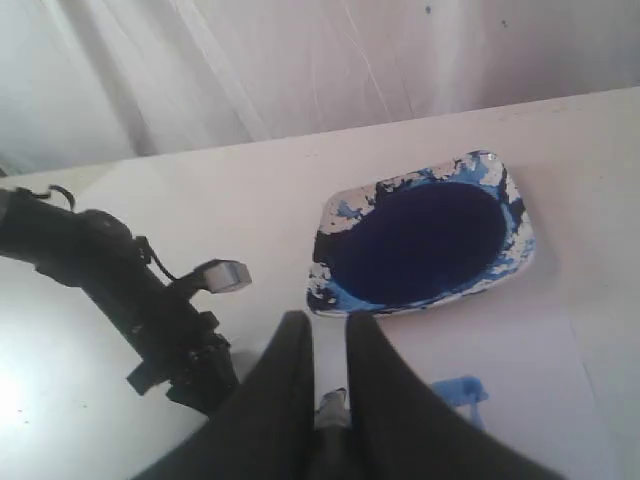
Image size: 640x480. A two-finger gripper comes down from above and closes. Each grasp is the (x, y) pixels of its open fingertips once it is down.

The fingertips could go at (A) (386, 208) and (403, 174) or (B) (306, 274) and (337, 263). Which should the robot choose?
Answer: B

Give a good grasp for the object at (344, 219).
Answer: [[304, 253], [348, 244]]

